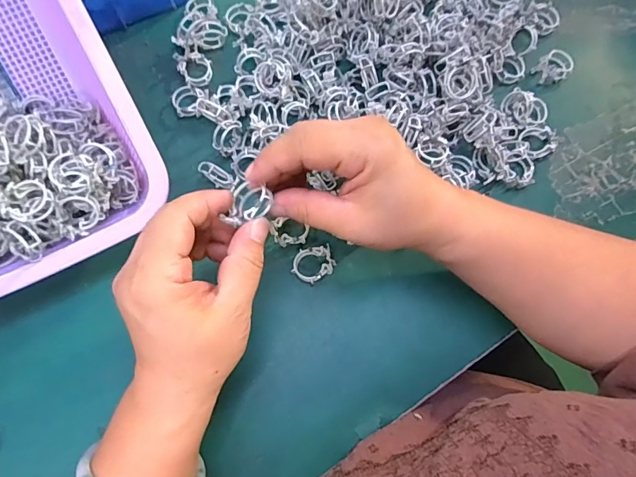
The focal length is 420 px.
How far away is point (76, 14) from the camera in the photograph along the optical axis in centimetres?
25.6

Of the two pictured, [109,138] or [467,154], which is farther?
[467,154]

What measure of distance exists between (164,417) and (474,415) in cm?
17.1

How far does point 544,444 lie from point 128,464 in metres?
0.207

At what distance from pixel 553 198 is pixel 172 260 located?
0.980ft

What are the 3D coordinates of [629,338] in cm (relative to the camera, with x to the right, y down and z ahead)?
(19.4, 6.3, 25.8)

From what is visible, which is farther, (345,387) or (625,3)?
(625,3)

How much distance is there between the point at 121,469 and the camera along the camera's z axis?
20.7 centimetres

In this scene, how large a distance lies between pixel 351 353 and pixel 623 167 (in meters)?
0.271

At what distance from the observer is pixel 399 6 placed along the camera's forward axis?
35.1 centimetres

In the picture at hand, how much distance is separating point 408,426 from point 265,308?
0.130 m

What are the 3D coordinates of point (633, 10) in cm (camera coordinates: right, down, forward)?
(28.5, -20.5, 39.3)

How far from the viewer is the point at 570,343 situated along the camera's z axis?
274 mm

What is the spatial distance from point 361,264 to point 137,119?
7.24 inches

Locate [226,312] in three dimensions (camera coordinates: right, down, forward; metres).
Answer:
(-0.047, 0.039, 0.213)

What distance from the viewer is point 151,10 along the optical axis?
1.251ft

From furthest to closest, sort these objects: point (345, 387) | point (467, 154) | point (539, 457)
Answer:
1. point (467, 154)
2. point (345, 387)
3. point (539, 457)

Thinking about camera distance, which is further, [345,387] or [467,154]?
[467,154]

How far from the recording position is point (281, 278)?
12.51 inches

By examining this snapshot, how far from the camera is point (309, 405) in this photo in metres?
0.288

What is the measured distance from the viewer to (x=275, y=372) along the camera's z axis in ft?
0.968

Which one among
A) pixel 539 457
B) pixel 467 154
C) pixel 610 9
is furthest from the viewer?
pixel 610 9

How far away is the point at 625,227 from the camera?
1.093 feet
